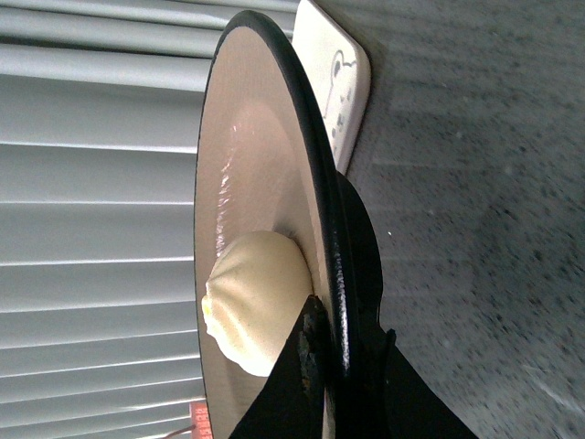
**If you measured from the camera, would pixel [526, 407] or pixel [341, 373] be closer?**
pixel [341, 373]

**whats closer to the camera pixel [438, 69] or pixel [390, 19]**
pixel [438, 69]

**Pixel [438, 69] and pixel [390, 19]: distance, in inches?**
3.3

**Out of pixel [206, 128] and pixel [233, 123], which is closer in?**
pixel [233, 123]

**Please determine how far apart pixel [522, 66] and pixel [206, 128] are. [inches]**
6.8

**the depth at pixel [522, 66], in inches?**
5.9

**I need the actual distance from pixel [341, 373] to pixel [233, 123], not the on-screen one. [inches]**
6.3

